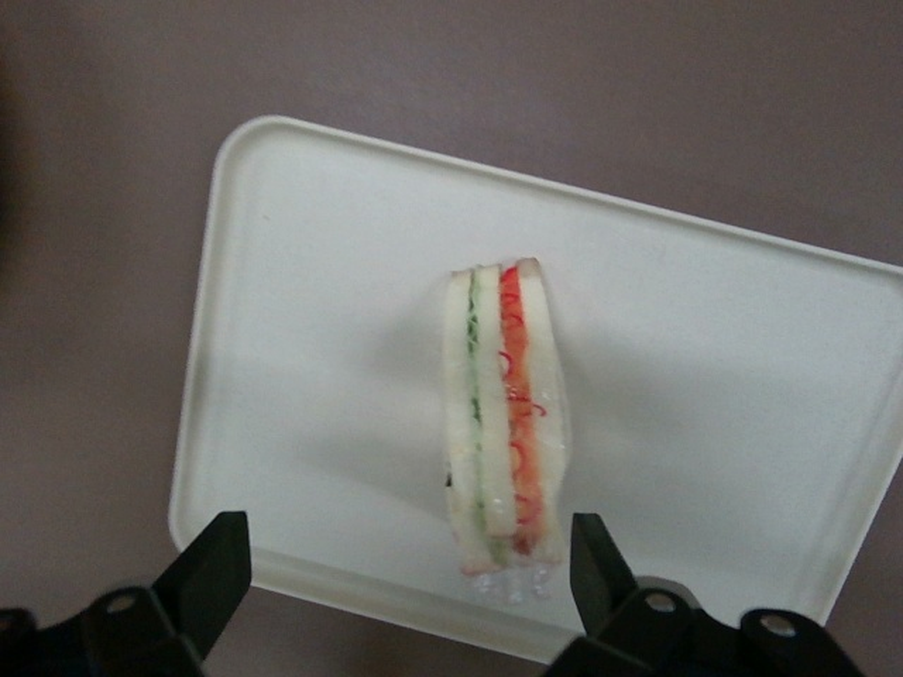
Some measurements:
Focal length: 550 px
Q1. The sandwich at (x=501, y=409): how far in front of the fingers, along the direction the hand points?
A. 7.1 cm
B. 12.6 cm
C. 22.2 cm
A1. A.

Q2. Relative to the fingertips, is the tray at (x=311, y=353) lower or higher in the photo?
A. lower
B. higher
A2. B.

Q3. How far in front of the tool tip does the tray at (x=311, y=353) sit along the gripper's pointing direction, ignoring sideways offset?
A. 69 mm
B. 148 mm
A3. B.

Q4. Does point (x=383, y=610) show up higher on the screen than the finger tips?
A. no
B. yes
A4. A.

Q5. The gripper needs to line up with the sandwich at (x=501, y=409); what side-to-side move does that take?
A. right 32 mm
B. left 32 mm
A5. A.

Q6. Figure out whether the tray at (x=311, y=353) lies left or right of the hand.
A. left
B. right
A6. A.

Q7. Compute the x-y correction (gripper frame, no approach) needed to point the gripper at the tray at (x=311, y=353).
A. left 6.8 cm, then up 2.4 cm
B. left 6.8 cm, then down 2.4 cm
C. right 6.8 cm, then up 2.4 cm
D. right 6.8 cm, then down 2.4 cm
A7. A.

